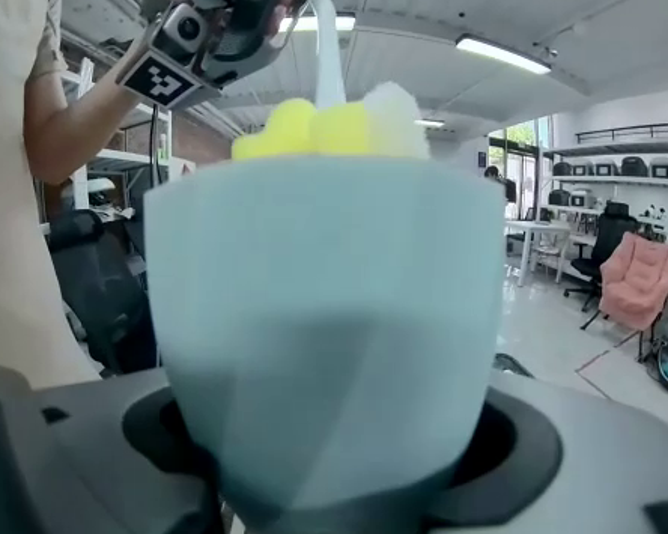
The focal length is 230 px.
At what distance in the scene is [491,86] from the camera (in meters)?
2.385

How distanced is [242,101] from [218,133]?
47.15 inches

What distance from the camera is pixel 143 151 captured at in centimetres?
199.9

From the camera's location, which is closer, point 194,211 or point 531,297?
point 194,211

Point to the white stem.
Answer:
(325, 33)

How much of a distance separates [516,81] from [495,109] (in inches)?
44.48

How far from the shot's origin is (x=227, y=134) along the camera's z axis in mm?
4346

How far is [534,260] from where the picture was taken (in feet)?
9.177

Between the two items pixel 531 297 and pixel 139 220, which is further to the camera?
pixel 531 297

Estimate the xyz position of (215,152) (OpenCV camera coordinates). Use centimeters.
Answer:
(-236.9, -224.2, 390.3)

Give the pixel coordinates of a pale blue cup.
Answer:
(328, 319)

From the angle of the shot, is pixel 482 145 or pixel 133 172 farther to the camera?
pixel 482 145

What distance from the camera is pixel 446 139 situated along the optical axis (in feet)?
15.243

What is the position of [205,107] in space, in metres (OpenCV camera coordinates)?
(-1.981, -2.391, 2.714)

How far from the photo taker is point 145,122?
1.521 meters

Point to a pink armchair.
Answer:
(640, 279)

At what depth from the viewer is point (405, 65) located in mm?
2281

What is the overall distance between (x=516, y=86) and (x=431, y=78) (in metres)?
1.350

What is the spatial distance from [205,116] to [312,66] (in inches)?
81.37

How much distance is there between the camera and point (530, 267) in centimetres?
288.6
